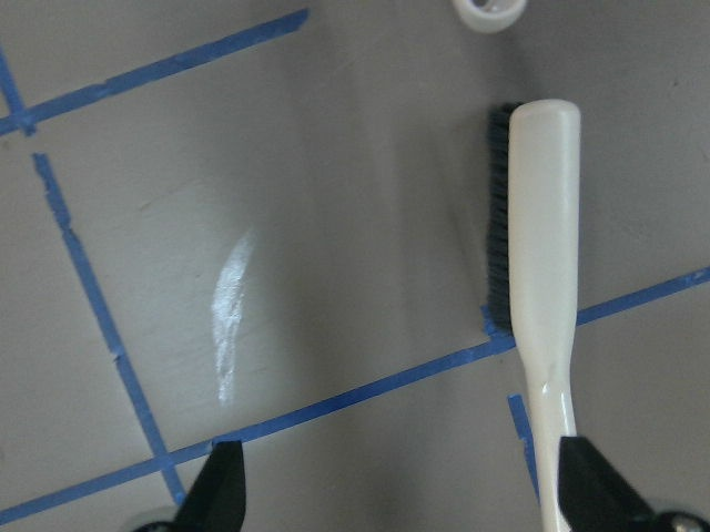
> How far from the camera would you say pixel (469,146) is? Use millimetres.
308 millimetres
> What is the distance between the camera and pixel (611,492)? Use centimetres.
11.6 centimetres
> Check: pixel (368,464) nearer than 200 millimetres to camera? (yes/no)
No
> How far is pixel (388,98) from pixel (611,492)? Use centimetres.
24.3 centimetres
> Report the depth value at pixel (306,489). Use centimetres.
34.1 centimetres
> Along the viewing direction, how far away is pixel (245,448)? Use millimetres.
335 millimetres
